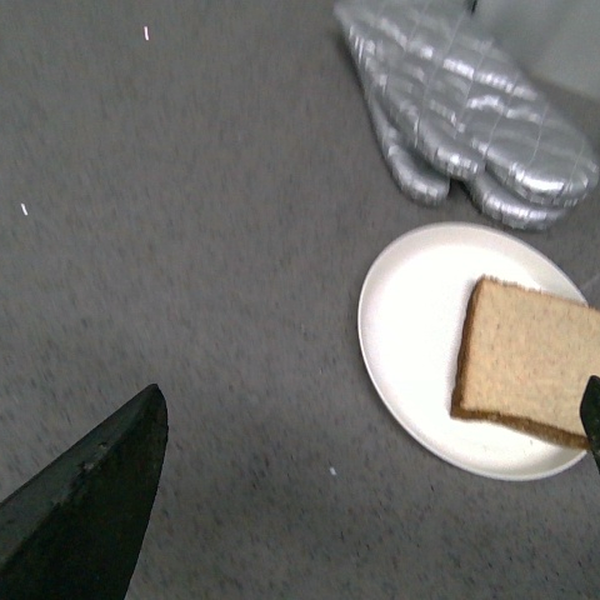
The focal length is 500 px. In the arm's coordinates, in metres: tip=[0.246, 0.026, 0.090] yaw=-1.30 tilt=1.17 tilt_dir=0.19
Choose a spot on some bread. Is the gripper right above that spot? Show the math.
Bread: pixel (548, 363)
Where the gripper would land: (257, 564)
Offset right in the image: about 0.180 m
Offset up in the image: about 0.123 m
Image right, in the arm's axes = (cos(yaw), sin(yaw)) = (cos(-1.30), sin(-1.30)) = (0.267, -0.964)
Image up, in the arm's axes = (-sin(yaw), cos(yaw)) = (0.964, 0.267)
Move = offset right * image right + offset up * image up = 0.180 * (0.267, -0.964) + 0.123 * (0.964, 0.267) = (0.167, -0.141) m
New position = tip + move = (0.246, 0.026) + (0.167, -0.141) = (0.413, -0.115) m
Distance to move = sqrt(0.167^2 + (-0.141)^2) = 0.219 m
Lined up (within 0.02 m)? 0.219 >= 0.02, so no
